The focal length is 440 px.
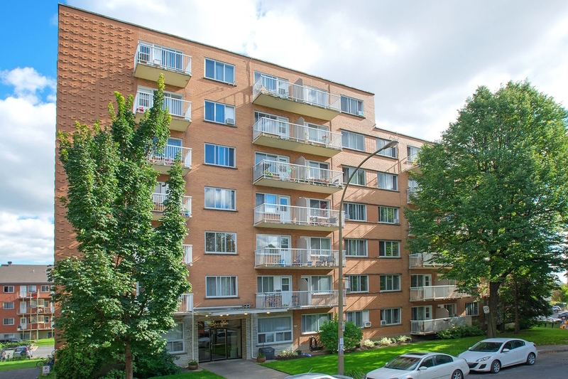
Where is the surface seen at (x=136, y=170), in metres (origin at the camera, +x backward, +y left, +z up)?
(-13.57, 4.60, 0.60)

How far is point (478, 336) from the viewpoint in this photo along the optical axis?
1272 inches

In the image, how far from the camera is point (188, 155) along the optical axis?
2392cm

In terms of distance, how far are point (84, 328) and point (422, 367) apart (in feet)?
37.9

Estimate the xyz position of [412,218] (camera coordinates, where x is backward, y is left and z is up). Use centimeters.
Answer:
(-2811, -833, -188)

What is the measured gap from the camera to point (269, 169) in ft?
86.3

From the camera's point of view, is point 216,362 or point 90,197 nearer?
point 90,197

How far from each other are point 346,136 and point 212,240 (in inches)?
522

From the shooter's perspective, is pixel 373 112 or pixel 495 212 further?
pixel 373 112

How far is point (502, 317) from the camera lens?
118 feet

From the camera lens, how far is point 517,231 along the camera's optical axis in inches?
926

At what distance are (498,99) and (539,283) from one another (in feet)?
47.3

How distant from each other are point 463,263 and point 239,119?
15.9 m

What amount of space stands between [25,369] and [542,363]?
30080mm

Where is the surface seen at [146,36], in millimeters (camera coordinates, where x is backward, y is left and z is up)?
(-24844, 7846, 8718)

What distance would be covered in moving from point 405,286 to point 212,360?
16.2m

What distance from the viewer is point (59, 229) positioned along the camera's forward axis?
21.2 m

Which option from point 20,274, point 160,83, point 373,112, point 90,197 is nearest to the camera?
point 90,197

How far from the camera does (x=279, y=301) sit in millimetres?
25609

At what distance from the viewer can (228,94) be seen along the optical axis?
26.8 m

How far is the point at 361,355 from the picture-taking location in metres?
24.0

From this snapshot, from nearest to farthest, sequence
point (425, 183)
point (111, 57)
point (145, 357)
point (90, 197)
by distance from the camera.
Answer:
point (90, 197) → point (145, 357) → point (111, 57) → point (425, 183)

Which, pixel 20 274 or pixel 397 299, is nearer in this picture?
pixel 397 299
